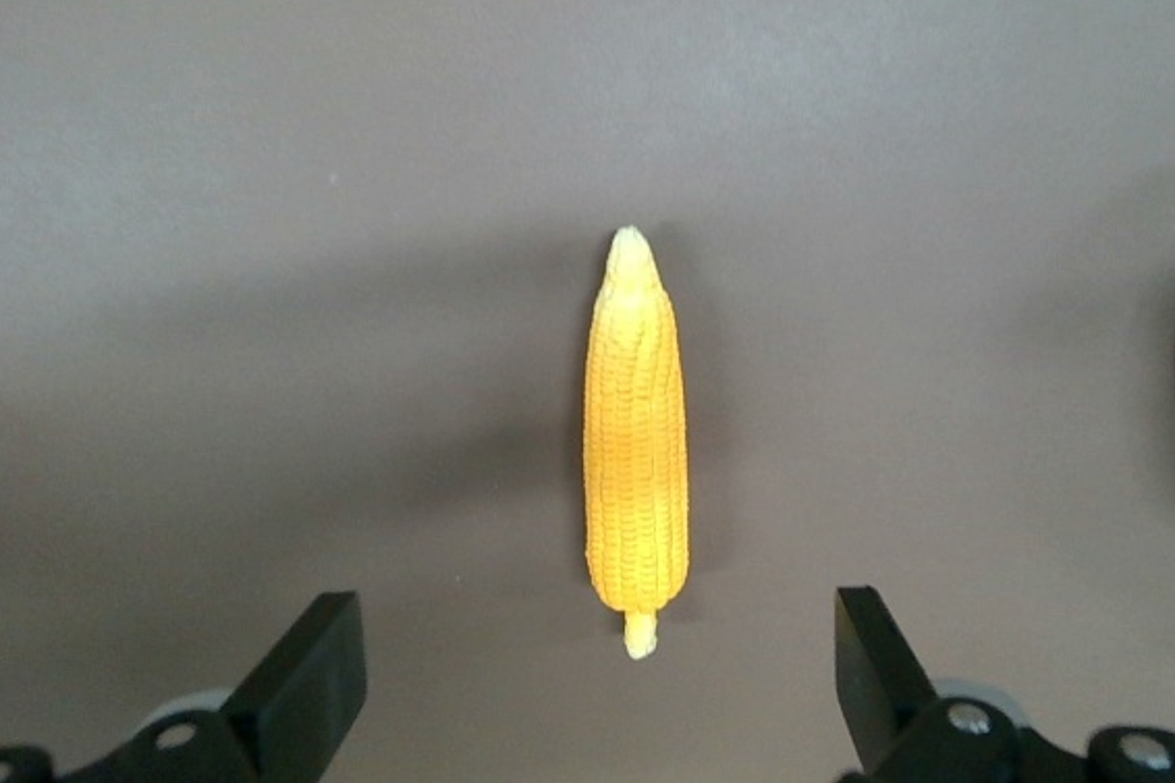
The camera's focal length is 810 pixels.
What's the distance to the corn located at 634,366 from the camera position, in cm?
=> 36.4
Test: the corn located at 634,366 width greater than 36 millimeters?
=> yes
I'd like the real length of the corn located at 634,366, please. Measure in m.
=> 0.217
